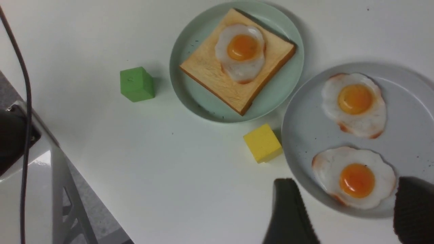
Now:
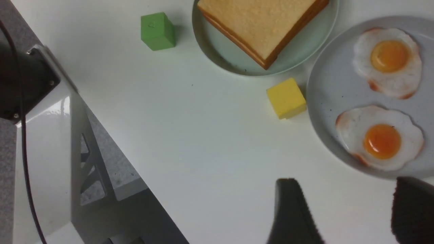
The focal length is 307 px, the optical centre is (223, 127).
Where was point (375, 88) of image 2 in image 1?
[345, 130]
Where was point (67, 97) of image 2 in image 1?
[48, 151]
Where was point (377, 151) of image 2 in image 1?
[354, 190]
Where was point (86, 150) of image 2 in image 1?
[68, 203]
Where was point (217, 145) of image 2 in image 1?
[199, 193]
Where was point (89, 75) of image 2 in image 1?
[70, 129]
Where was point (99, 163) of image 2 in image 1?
[82, 215]
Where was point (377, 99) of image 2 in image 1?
[348, 139]
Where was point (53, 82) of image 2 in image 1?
[34, 138]
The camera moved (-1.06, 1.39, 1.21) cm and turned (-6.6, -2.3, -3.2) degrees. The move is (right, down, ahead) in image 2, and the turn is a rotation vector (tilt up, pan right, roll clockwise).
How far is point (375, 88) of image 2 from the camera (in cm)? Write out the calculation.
In image 1: (345, 130)
Lens distortion: small
Corrected for the turn = (345, 130) rotated by (6.6, 2.3, 3.2) degrees = (361, 102)
Shift in x = 361 - 375 = -14 px
Pixels from centre = 361 - 223 = 138 px
Depth = (focal length × move right - pixels from centre × move ahead) / shift = (307 × (-1.06) - 138 × 1.21) / (-14) = (-325.42 - 166.98) / (-14) = -492.4 / (-14) = 35.2 cm
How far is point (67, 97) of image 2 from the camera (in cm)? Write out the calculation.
In image 1: (48, 151)
Lens distortion: small
Corrected for the turn = (48, 151) rotated by (6.6, 2.3, 3.2) degrees = (64, 106)
Shift in y = 106 - 97 = 9 px, too small to triangulate
Estimated depth ≈ 46.1 cm
